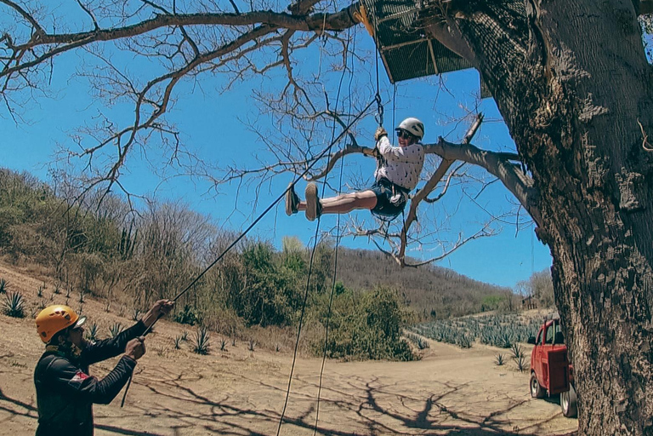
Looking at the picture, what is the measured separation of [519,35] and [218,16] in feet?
13.2

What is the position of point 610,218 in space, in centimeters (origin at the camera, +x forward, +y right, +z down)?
(267, 162, 0)

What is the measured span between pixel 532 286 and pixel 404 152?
110ft

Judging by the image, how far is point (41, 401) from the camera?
298 centimetres

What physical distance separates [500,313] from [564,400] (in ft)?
92.6

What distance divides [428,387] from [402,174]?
284 inches

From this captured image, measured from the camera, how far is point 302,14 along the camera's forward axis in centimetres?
624

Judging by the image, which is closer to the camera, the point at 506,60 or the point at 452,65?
the point at 506,60

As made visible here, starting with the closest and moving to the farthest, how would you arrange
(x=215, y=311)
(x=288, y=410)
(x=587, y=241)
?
(x=587, y=241) → (x=288, y=410) → (x=215, y=311)

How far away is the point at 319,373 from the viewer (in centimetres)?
1220

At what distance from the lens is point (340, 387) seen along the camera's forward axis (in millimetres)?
10422

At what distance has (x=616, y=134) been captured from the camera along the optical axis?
2.75m

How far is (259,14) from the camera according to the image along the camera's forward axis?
19.7 ft

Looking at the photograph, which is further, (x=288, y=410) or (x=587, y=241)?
(x=288, y=410)

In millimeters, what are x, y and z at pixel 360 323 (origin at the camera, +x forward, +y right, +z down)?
(17500, 1286, 3922)

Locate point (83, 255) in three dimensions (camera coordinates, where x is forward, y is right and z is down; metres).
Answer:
(16.89, -8.75, 1.33)

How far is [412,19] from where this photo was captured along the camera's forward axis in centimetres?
505

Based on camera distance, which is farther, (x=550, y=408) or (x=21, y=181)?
(x=21, y=181)

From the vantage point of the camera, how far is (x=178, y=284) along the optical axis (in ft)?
61.0

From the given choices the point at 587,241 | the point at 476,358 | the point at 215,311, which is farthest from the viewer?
the point at 215,311

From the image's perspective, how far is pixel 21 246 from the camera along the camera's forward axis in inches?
666

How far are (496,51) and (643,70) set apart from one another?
0.99 m

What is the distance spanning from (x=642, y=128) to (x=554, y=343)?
21.8 feet
